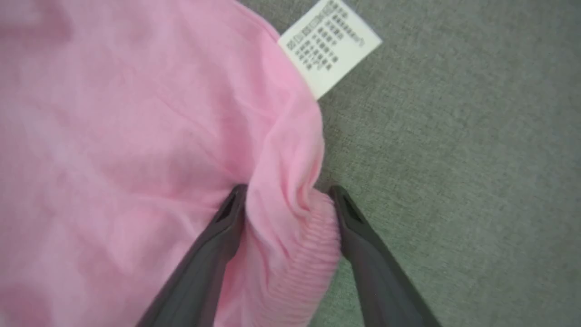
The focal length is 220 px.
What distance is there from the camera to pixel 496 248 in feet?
0.383

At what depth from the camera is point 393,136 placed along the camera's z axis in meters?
0.109

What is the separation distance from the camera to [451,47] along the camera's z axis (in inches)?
4.47

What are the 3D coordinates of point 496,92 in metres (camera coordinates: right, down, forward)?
(0.113, -0.038, 0.116)

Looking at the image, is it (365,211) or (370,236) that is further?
(365,211)

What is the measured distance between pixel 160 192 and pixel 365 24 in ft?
0.403

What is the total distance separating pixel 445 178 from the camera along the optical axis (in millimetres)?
112

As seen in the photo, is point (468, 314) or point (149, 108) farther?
point (468, 314)

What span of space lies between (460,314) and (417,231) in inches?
2.20

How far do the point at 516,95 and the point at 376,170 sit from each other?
94 mm

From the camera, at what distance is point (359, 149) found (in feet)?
0.353

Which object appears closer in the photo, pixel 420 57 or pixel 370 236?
pixel 370 236

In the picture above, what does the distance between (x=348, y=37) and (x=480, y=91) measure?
0.252 feet

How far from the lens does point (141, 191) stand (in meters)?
0.094

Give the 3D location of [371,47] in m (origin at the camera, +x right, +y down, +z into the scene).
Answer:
(0.040, -0.057, 0.108)

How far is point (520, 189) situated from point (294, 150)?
130mm

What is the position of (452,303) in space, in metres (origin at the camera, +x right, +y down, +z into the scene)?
(0.088, 0.075, 0.116)

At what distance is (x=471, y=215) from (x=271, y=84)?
12.2cm

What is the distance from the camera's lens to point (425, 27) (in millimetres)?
112

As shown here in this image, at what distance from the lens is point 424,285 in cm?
11.3

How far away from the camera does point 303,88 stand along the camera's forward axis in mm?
93
